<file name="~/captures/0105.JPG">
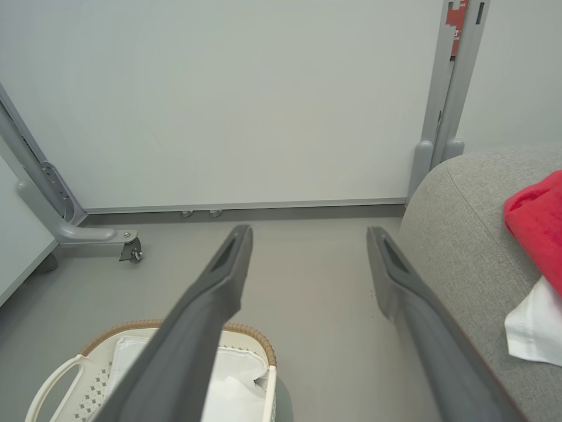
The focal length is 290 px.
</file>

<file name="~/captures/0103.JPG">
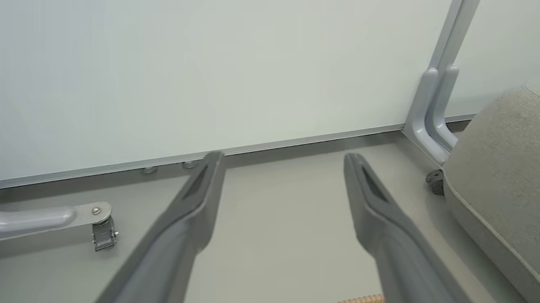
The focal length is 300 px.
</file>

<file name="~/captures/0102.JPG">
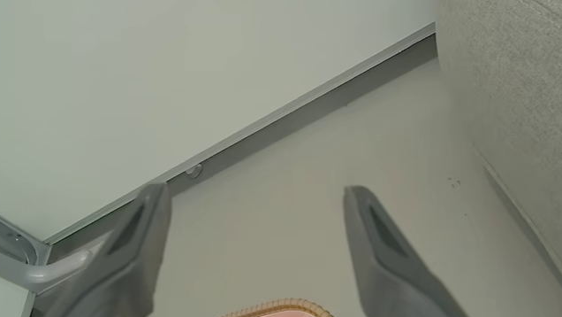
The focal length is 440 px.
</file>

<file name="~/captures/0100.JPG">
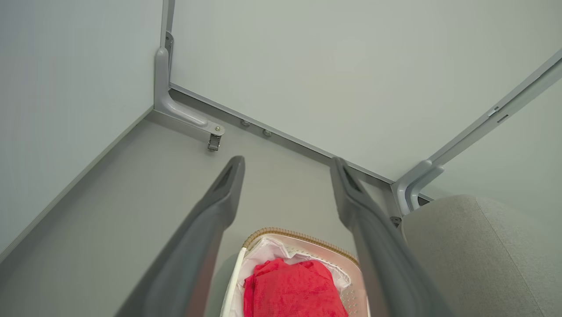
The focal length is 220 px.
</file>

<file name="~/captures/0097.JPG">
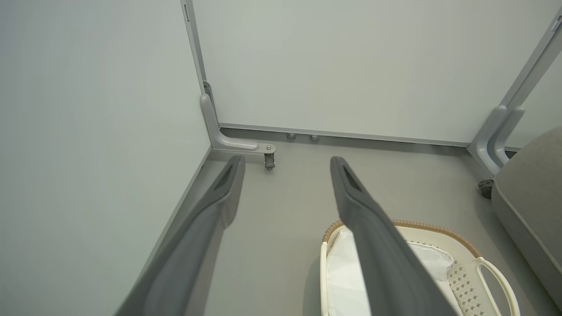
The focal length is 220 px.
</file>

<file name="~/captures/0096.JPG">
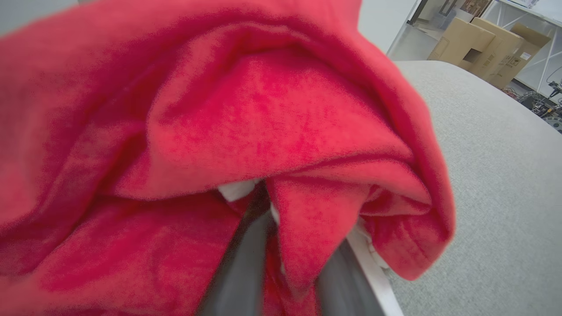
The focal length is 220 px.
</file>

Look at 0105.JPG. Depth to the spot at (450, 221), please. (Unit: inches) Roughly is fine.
13in.
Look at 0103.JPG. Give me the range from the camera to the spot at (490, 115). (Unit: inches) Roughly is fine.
19in.
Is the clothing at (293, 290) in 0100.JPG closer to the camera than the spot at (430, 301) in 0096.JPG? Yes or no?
No.
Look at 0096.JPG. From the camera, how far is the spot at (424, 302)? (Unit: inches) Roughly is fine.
5in.
